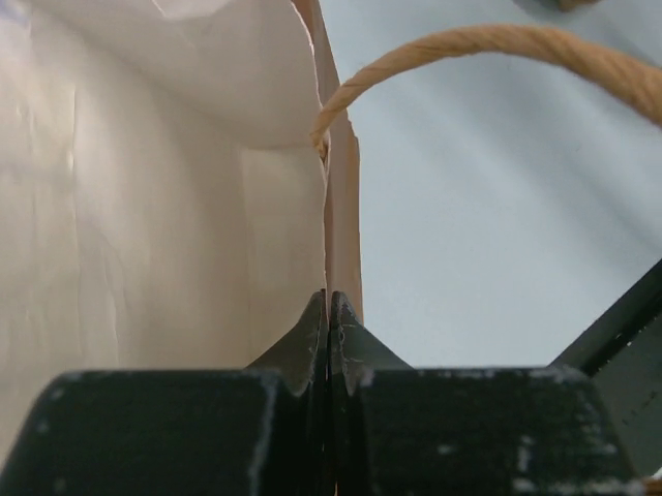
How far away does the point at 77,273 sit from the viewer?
307 millimetres

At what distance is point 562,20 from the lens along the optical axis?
20.37 inches

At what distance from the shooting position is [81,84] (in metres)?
0.296

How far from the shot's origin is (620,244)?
484 millimetres

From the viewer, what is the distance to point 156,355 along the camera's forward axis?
32.5cm

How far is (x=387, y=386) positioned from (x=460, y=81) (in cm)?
54.8

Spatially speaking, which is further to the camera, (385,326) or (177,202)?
(385,326)

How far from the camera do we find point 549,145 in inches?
19.61

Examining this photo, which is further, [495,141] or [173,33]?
[495,141]

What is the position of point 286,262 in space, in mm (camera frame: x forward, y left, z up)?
(353, 42, -10)

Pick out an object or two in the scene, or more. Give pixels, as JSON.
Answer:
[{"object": "twine handle", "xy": [498, 47]}]

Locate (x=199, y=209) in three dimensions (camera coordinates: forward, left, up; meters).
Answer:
(0.342, 0.115, 0.036)

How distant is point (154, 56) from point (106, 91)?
0.052 m

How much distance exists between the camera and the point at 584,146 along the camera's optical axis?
498 millimetres

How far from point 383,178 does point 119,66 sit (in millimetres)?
298

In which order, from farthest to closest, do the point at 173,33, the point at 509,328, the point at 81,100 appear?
1. the point at 509,328
2. the point at 81,100
3. the point at 173,33

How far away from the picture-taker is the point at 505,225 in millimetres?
487

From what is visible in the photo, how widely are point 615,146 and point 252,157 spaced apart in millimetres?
449
